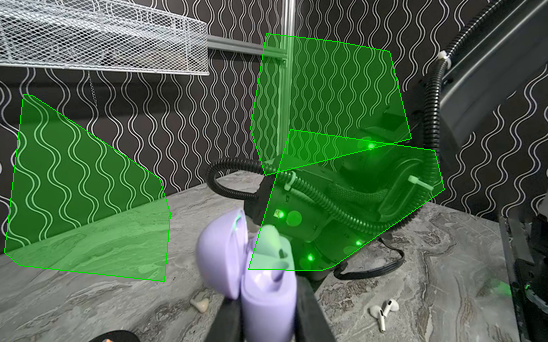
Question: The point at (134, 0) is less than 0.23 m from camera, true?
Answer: No.

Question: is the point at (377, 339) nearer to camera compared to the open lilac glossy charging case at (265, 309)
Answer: No.

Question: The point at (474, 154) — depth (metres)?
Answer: Approximately 0.581 m.

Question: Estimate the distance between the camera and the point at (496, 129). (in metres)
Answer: The point at (496, 129) sits about 0.539 m away.

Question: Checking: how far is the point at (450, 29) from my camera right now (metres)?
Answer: Maybe 0.547 m.

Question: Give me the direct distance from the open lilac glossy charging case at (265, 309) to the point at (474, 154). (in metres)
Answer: 0.744 m

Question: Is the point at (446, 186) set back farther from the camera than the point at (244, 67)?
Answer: No.

